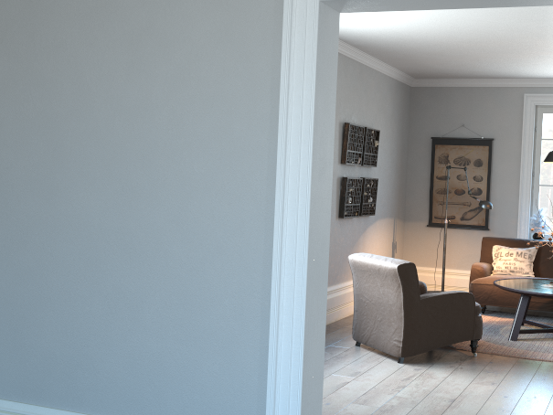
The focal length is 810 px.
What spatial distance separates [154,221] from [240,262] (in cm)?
43

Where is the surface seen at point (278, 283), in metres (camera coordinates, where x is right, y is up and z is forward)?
(0.01, -0.29, 3.09)

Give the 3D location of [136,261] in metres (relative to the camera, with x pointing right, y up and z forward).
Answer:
(-0.58, -0.22, 3.41)

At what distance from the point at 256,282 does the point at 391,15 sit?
387 centimetres

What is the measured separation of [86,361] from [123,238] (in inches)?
22.1

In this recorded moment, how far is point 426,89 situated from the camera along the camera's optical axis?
10.2m

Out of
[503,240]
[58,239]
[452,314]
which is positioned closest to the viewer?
[58,239]

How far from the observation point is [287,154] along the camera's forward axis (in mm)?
3085

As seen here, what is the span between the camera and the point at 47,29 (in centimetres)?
358

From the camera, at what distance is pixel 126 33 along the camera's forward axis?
341cm

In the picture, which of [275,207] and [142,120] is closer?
[275,207]

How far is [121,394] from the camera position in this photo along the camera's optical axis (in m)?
3.45

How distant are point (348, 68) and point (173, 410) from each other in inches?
213

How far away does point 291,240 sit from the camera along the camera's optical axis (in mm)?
3089

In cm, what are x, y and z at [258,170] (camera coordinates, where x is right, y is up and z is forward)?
(-7, 14, 317)

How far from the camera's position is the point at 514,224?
9.75m

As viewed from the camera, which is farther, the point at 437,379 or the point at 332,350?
the point at 332,350

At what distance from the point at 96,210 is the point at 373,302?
3.57 meters

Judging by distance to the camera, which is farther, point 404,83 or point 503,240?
point 404,83

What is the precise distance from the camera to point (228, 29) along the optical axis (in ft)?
10.5

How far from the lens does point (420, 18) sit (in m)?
6.48

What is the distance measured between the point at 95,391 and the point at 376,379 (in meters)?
2.70

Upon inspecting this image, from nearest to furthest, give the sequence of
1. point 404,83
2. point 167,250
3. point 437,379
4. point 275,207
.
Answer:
point 275,207 → point 167,250 → point 437,379 → point 404,83
